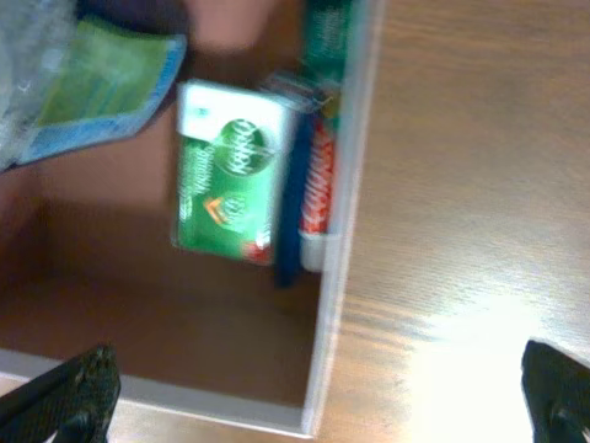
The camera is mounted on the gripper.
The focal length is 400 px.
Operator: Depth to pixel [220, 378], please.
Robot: About 19.4 centimeters.
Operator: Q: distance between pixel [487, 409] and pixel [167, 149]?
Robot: My estimate is 26.1 centimeters.
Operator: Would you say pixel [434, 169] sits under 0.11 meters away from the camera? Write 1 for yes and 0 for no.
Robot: 0
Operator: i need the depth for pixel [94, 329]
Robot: 22.1 centimeters.
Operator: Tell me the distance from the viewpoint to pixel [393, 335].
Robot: I'd say 25.0 centimeters.
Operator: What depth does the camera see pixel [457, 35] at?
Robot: I'd estimate 18.8 centimeters.
